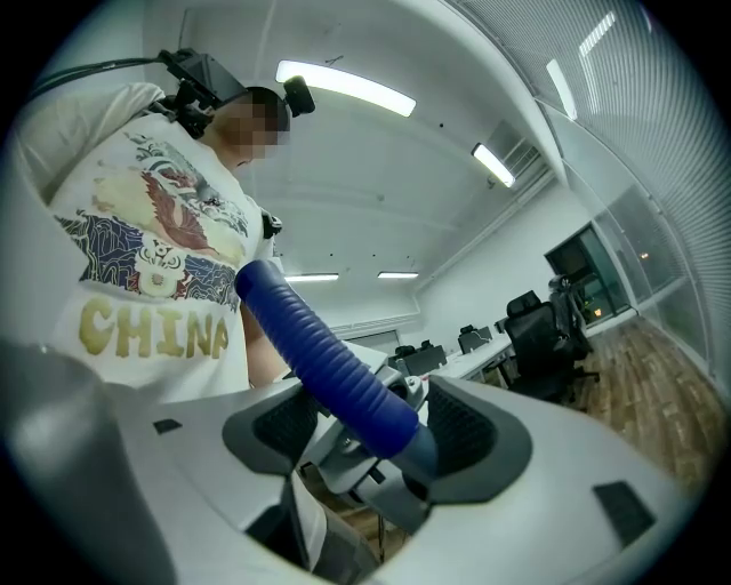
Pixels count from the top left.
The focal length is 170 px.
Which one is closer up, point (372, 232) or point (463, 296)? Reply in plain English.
Looks like point (372, 232).

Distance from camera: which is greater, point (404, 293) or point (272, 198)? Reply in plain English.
Point (404, 293) is further away.

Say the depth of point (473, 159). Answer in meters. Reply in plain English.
2.48 metres from the camera.

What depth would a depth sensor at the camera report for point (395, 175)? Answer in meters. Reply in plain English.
The depth is 2.65 metres.

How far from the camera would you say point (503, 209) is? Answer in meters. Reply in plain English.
Its depth is about 3.07 metres.

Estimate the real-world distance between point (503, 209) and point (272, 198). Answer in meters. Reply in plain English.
My estimate is 4.66 metres.

